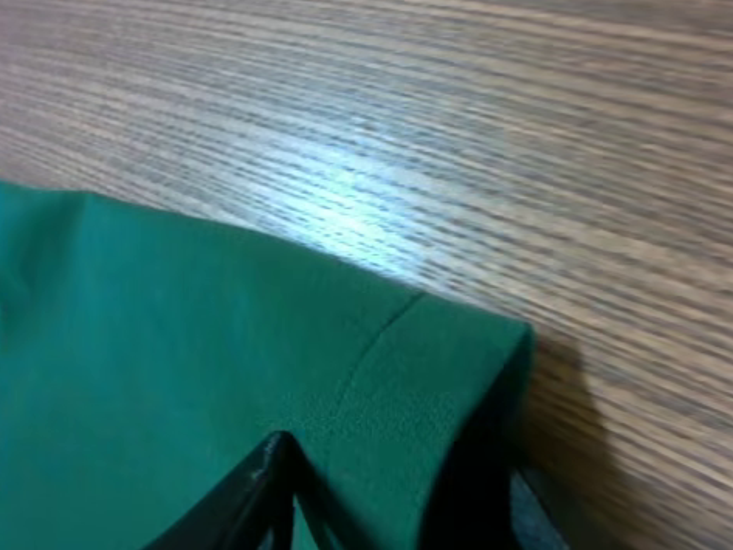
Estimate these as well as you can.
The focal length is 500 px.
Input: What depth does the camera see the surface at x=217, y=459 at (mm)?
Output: 129 millimetres.
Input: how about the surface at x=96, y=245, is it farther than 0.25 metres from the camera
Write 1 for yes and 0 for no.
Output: 0
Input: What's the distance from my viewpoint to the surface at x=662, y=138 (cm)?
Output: 9.2 centimetres.
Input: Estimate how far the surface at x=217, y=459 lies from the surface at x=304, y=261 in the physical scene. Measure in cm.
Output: 5.5 centimetres.
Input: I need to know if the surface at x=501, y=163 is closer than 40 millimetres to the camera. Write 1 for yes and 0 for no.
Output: 0
